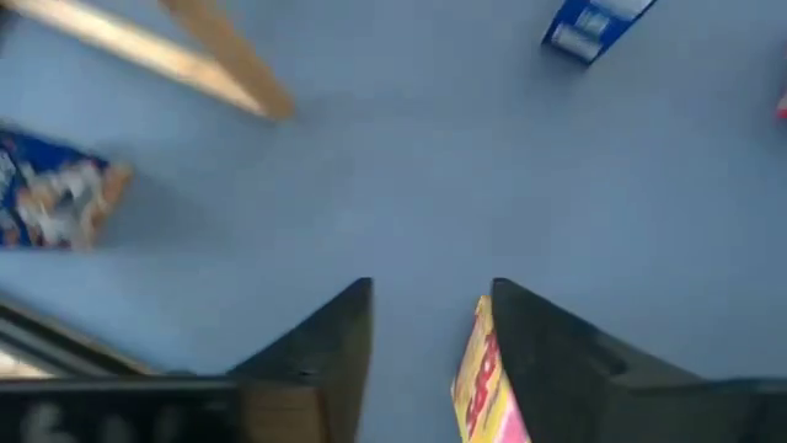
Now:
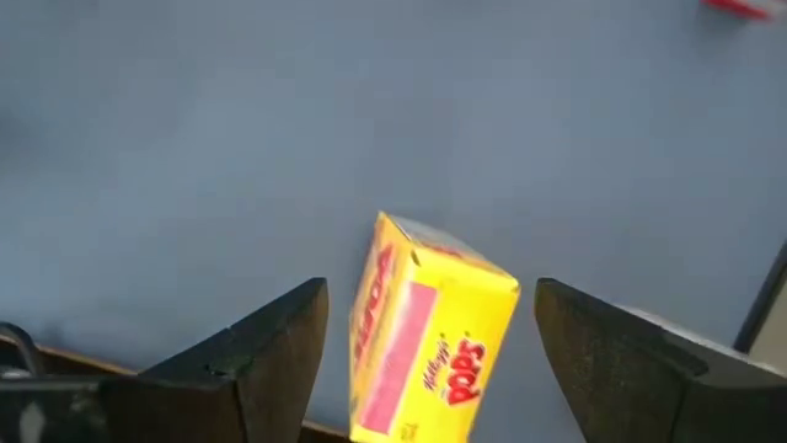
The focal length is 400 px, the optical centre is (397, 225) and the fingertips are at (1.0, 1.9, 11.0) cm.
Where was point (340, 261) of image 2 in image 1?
[445, 334]
